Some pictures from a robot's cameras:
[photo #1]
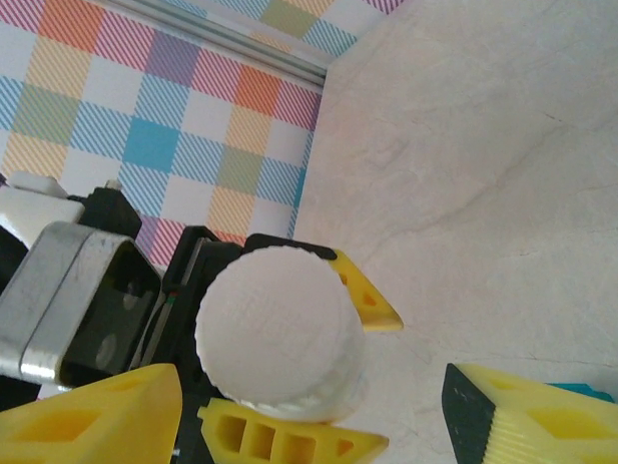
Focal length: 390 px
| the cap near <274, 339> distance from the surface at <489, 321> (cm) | 28.5 |
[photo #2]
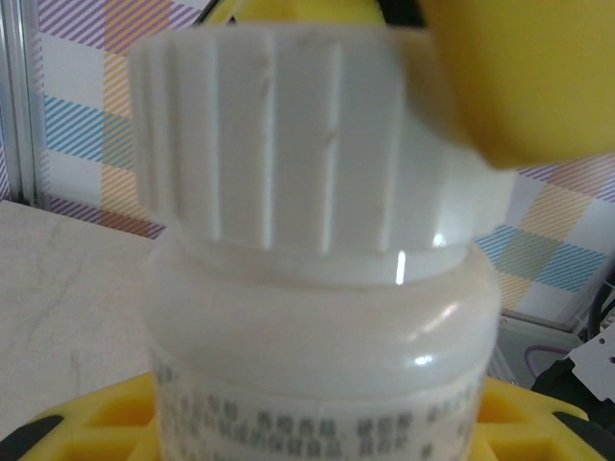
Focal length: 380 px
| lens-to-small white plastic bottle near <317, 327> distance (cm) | 4.9 |
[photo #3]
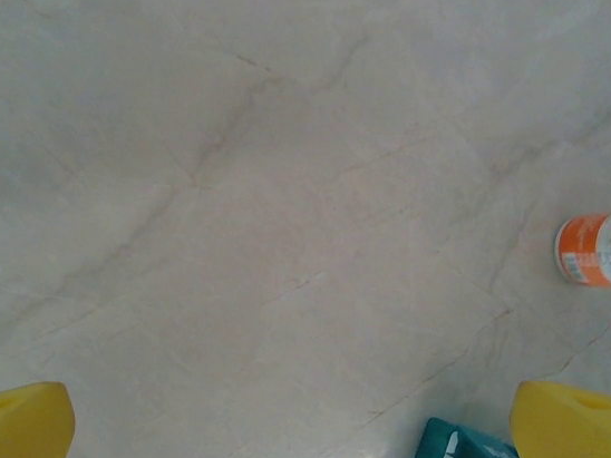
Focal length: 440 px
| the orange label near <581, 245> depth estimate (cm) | 25.5 |
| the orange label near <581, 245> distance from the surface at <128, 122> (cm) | 25.3 |
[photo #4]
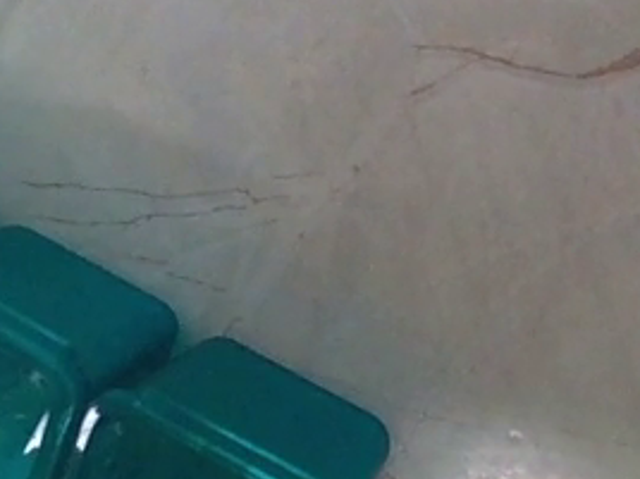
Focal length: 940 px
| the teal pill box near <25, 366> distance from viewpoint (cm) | 9.9 |
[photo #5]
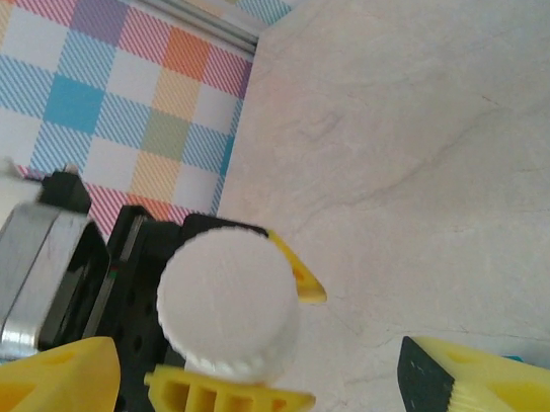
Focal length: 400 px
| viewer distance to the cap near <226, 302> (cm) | 11.0 |
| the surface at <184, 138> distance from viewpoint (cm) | 80.6 |
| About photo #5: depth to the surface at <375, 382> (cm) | 36.8 |
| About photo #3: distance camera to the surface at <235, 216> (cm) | 21.2 |
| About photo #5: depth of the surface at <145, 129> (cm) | 76.4 |
